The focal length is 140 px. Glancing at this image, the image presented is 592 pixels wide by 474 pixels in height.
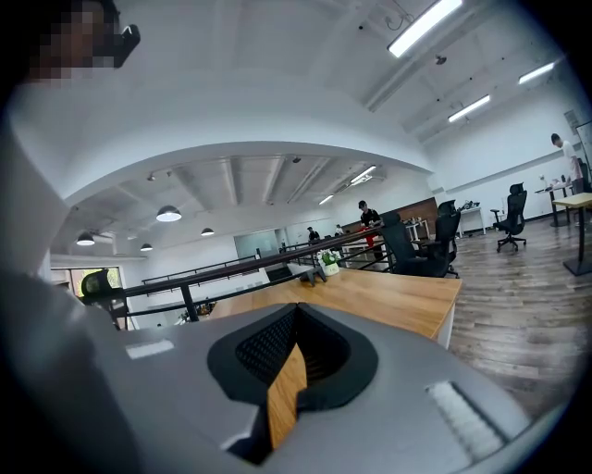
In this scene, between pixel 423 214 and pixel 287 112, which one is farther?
pixel 423 214

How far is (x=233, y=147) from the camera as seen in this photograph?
1233 millimetres

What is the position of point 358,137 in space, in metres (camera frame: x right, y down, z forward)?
(0.936, -1.492, 1.838)

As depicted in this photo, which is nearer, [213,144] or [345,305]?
[345,305]

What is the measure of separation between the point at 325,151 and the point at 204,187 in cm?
429.9

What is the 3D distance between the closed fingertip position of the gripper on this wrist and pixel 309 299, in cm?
62.8

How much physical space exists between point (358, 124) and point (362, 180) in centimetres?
309.3

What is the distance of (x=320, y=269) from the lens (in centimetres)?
89.9

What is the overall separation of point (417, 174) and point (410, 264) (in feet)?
14.268

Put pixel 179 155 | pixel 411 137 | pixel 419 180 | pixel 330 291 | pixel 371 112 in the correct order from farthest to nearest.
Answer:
pixel 419 180
pixel 411 137
pixel 371 112
pixel 179 155
pixel 330 291

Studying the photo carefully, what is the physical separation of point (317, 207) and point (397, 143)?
5.030 m

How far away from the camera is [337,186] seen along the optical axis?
5930 mm

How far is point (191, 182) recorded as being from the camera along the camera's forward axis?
355.4 cm

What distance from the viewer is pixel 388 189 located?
4652 mm

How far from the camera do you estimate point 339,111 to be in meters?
1.809

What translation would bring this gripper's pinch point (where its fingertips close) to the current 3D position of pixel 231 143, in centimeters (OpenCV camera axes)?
(-66.0, -94.0, 107.2)

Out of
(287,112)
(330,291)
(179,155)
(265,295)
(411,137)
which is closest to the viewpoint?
(330,291)

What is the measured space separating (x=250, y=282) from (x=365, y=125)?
274.91 inches

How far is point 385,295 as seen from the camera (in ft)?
1.602

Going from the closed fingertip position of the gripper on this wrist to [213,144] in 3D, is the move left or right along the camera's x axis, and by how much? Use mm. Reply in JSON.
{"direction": "left", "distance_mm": 822}

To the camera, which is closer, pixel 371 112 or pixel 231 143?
pixel 231 143

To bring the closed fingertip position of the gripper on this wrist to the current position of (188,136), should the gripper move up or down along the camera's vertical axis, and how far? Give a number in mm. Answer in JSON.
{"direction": "up", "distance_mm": 1013}

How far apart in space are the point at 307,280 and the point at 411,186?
202.58 inches

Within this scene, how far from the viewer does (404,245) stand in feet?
4.679

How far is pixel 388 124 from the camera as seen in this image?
2.385m

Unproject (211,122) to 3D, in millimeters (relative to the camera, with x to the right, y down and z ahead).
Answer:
(-918, -1162, 1100)

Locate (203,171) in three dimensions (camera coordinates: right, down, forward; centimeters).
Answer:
(-272.4, -174.5, 334.7)
